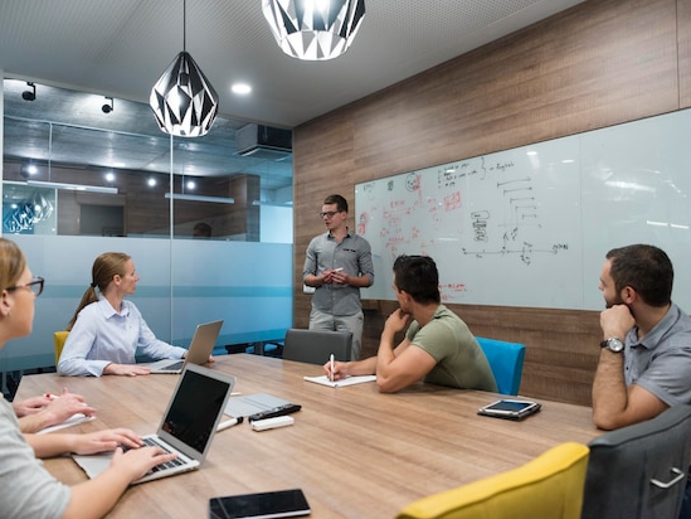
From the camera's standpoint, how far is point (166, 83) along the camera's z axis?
8.09ft

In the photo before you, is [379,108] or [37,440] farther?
[379,108]

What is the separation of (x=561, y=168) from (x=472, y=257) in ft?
2.91

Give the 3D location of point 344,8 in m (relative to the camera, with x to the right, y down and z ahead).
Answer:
(0.00, -0.83, 1.72)

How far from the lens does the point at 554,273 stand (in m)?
3.35

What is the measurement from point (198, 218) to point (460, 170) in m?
2.61

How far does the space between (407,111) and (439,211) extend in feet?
3.02

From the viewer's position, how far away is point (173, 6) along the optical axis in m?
3.19

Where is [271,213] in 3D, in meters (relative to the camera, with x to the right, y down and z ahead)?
(-0.80, -0.49, 5.59)

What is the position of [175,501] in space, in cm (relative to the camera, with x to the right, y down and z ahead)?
(-35, 51, 108)

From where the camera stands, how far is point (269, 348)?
555 cm

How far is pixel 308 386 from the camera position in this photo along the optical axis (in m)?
2.17

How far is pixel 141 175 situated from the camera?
484cm

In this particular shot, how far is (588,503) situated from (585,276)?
99.5 inches

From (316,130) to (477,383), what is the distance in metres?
3.85

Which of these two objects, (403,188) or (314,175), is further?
(314,175)

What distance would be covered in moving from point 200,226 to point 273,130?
1345 millimetres

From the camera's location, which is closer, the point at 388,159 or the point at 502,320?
the point at 502,320

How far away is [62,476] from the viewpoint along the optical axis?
1.22m

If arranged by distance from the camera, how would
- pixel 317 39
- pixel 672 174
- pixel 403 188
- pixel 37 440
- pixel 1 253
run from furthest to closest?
pixel 403 188, pixel 672 174, pixel 317 39, pixel 37 440, pixel 1 253

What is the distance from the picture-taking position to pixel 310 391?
6.83 ft

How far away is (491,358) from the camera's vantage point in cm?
239

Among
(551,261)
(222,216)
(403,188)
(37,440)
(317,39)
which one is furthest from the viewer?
(222,216)
